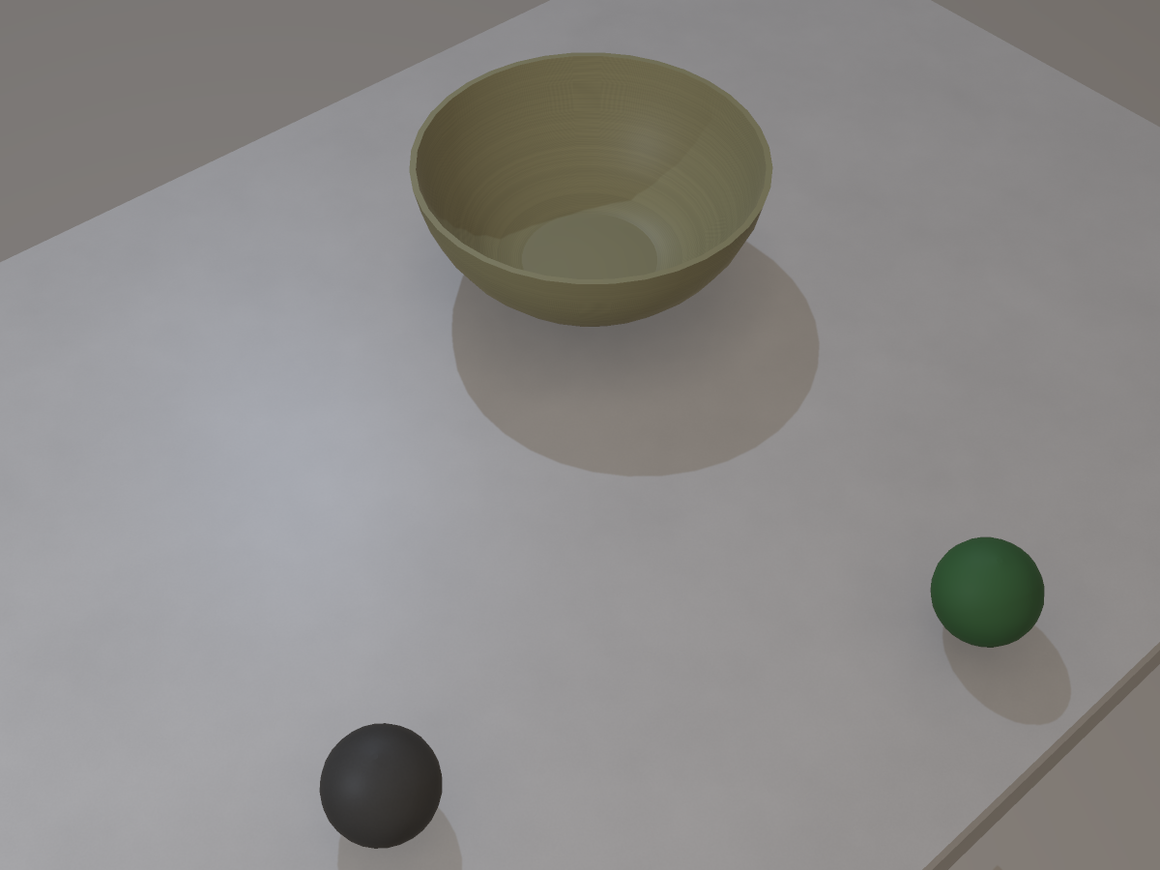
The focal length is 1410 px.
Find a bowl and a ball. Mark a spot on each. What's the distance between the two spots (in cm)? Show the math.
Bowl: at (591, 185), depth ~ 72.4 cm
Ball: at (381, 785), depth ~ 47.4 cm
Gap in the image plane ~ 25.7 cm
Depth gap = 72.4 - 47.4 = 25.0 cm
Distance = sqrt(gap in the image plane**2 + depth gap**2) = sqrt(25.7**2 + 25.0**2) = 35.9 cm
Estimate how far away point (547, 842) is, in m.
0.50
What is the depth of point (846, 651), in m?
0.56
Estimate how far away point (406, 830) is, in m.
0.48
